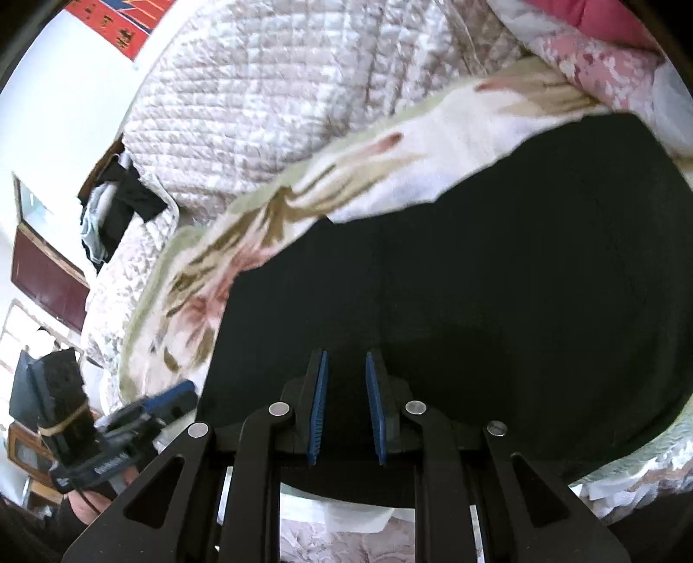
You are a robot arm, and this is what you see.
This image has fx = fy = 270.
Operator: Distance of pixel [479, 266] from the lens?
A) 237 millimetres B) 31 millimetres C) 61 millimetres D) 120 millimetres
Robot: D
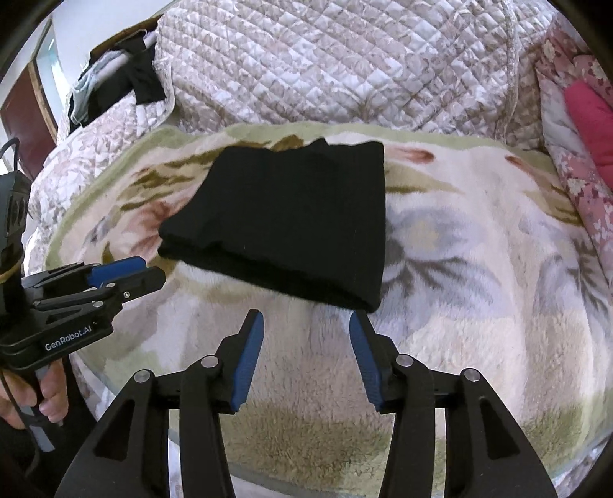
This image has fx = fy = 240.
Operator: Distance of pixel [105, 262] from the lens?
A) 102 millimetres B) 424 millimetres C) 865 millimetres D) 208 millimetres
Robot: D
